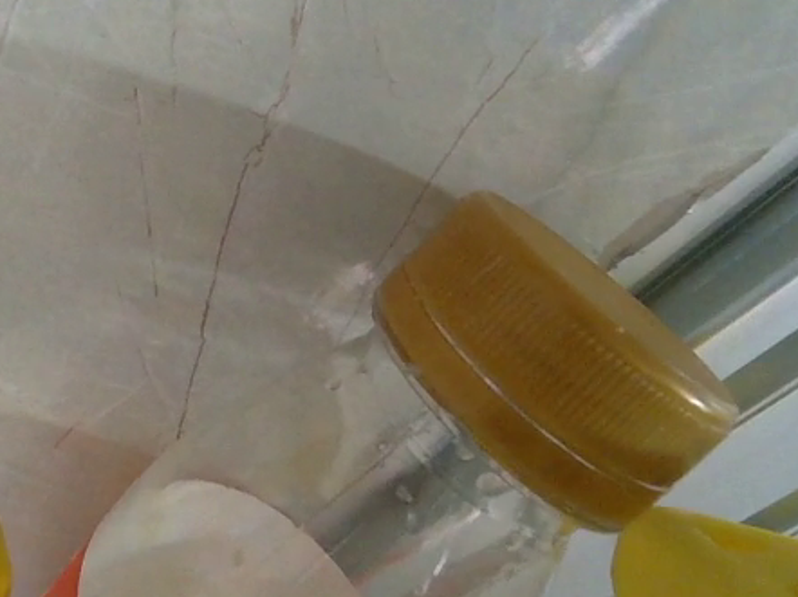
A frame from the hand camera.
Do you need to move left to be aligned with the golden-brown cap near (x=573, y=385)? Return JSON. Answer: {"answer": false}
